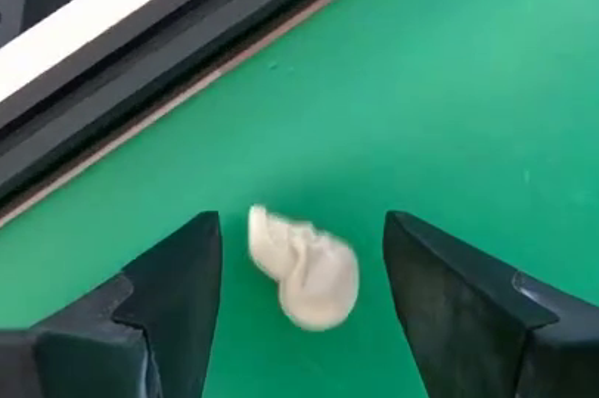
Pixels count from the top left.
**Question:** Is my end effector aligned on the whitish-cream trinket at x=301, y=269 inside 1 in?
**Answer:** yes

